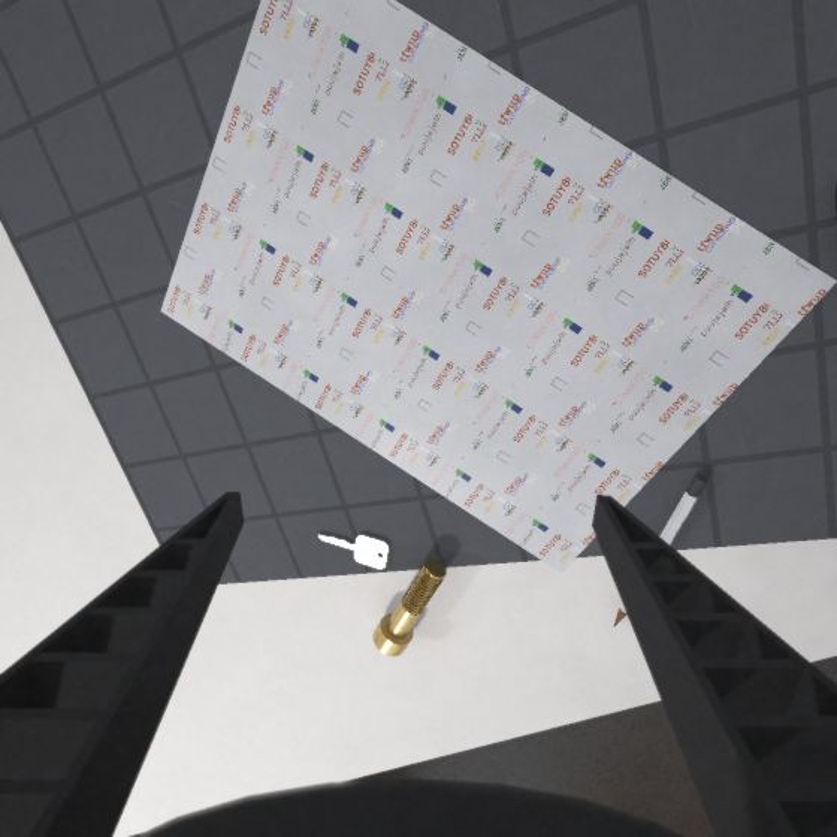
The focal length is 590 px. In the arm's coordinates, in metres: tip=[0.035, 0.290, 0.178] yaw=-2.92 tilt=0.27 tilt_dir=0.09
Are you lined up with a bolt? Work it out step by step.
Bolt: pixel (408, 610)
Where the gripper would land: (520, 312)
Gap right in the picture ≈ -0.056 m
Gap up in the picture ≈ -0.195 m
Picture right, in the arm's axes = (cos(yaw), sin(yaw)) = (cos(-2.92), sin(-2.92)) = (-0.976, -0.220)
Picture up, in the arm's axes = (-sin(yaw), cos(yaw)) = (0.220, -0.976)
Move = gap right × picture right + gap up × picture up = -0.056 × (-0.976, -0.220) + (-0.195) × (0.220, -0.976) = (0.012, 0.203) m
New position = tip + move = (0.035, 0.290) + (0.012, 0.203) = (0.047, 0.493) m
Length of the move = √(0.012² + 0.203²) = 0.203 m
Lined up (within 0.02 m)? 0.203 ≥ 0.02, so no
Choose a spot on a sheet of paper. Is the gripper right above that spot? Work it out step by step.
Sheet of paper: pixel (470, 271)
Where the gripper would land: (520, 312)
Gap right in the picture ≈ -0.028 m
Gap up in the picture ≈ 0.020 m
Picture right, in the arm's axes = (cos(yaw), sin(yaw)) = (cos(-2.92), sin(-2.92)) = (-0.976, -0.220)
Picture up, in the arm's axes = (-sin(yaw), cos(yaw)) = (0.220, -0.976)
Move = gap right × picture right + gap up × picture up = -0.028 × (-0.976, -0.220) + 0.020 × (0.220, -0.976) = (0.032, -0.013) m
New position = tip + move = (0.035, 0.290) + (0.032, -0.013) = (0.067, 0.277) m
Length of the move = √(0.032² + (-0.013)²) = 0.035 m
Lined up (within 0.02 m)? 0.035 ≥ 0.02, so no
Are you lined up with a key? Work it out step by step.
Key: pixel (363, 549)
Where the gripper would land: (520, 312)
Gap right in the picture ≈ -0.092 m
Gap up in the picture ≈ -0.166 m
Picture right, in the arm's axes = (cos(yaw), sin(yaw)) = (cos(-2.92), sin(-2.92)) = (-0.976, -0.220)
Picture up, in the arm's axes = (-sin(yaw), cos(yaw)) = (0.220, -0.976)
Move = gap right × picture right + gap up × picture up = -0.092 × (-0.976, -0.220) + (-0.166) × (0.220, -0.976) = (0.053, 0.182) m
New position = tip + move = (0.035, 0.290) + (0.053, 0.182) = (0.088, 0.472) m
Length of the move = √(0.053² + 0.182²) = 0.190 m
Lined up (within 0.02 m)? 0.190 ≥ 0.02, so no
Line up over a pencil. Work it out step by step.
Pencil: pixel (676, 519)
Where the gripper would land: (520, 312)
Gap right in the picture ≈ 0.093 m
Gap up in the picture ≈ -0.106 m
Picture right, in the arm's axes = (cos(yaw), sin(yaw)) = (cos(-2.92), sin(-2.92)) = (-0.976, -0.220)
Picture up, in the arm's axes = (-sin(yaw), cos(yaw)) = (0.220, -0.976)
Move = gap right × picture right + gap up × picture up = 0.093 × (-0.976, -0.220) + (-0.106) × (0.220, -0.976) = (-0.114, 0.083) m
New position = tip + move = (0.035, 0.290) + (-0.114, 0.083) = (-0.079, 0.373) m
Length of the move = √((-0.114)² + 0.083²) = 0.141 m
Lined up to begin with (within 0.02 m)? 0.141 ≥ 0.02, so no
